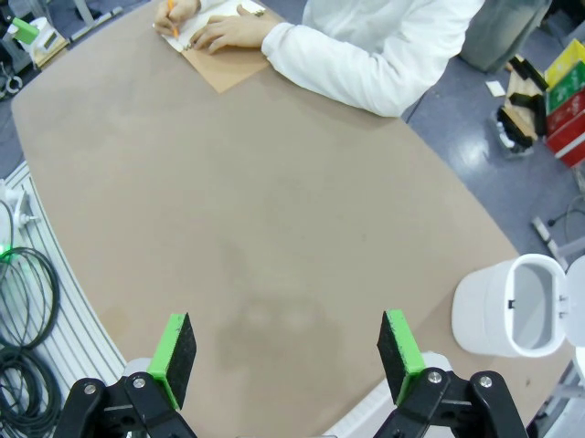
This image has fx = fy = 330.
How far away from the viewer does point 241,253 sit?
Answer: 46.6 cm
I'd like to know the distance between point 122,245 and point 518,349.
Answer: 56.0 cm
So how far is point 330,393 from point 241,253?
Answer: 23.6 cm
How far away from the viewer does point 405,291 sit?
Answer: 46.6 cm
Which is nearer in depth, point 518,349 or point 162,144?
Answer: Point 518,349
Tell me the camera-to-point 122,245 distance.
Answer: 45.7 cm
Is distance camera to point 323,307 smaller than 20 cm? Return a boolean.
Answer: False
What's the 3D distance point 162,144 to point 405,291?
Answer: 44.7 cm
